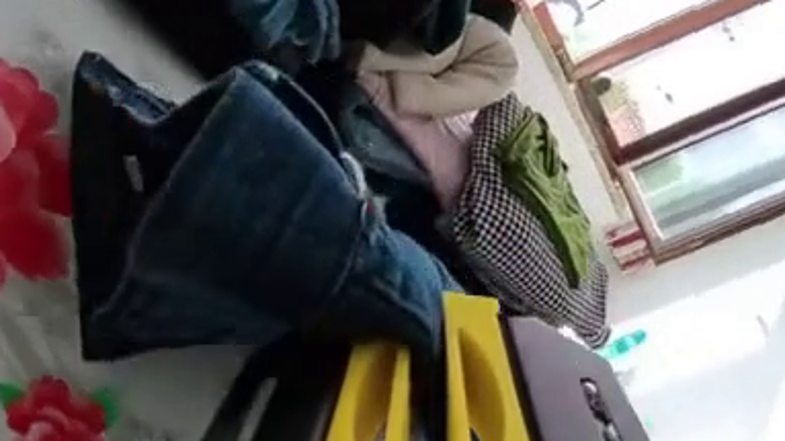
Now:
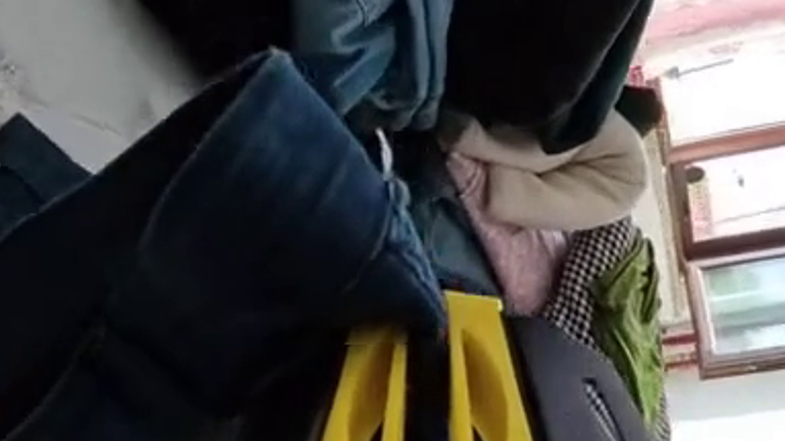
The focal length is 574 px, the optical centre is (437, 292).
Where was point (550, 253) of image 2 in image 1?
[459, 138]
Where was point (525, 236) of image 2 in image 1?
[433, 125]
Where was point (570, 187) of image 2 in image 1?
[460, 80]
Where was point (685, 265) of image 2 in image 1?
[616, 169]
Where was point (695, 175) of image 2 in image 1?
[604, 85]
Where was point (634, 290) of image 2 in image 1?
[532, 148]
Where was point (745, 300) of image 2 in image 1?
[680, 188]
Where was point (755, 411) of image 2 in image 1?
[714, 285]
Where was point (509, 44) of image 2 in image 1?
out of view
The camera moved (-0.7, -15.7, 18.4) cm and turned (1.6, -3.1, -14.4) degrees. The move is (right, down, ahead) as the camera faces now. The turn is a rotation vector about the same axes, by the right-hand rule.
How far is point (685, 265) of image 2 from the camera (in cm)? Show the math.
In image 1: (616, 169)
Lens distortion: too large to triangulate
Depth by eye ≈ 272.4 cm
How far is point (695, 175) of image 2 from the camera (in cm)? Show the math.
In image 1: (604, 85)
Lens distortion: too large to triangulate
Depth by eye ≈ 248.4 cm
